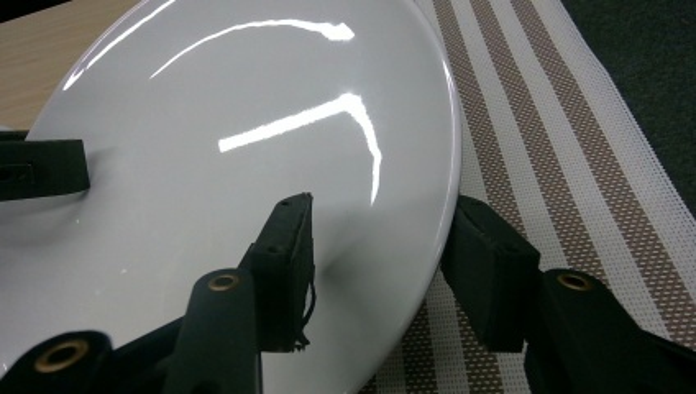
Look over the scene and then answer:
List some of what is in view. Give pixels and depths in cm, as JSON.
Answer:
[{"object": "plate", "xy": [248, 164], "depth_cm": 13.9}]

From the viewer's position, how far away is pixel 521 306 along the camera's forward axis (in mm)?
70

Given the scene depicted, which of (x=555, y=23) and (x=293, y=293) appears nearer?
(x=293, y=293)

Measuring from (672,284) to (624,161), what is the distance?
54mm

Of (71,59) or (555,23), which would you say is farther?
(71,59)

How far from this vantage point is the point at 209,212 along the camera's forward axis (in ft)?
0.450

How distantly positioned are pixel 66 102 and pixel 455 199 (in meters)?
0.194

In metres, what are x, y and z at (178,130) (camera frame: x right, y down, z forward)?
(-0.079, -0.031, 0.165)

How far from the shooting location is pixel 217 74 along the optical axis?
16.5cm

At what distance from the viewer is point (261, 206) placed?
0.415 feet

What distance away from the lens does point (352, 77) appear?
0.118 meters

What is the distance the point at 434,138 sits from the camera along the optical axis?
9.0cm

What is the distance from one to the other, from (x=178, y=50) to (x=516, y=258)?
0.180m

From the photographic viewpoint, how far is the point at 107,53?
176 mm

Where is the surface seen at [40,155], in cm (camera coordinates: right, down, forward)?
(-12.5, -1.7, 14.5)

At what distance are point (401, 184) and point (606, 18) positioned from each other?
125.4cm

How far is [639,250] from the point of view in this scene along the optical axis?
0.444 feet

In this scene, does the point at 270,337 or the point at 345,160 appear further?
the point at 345,160
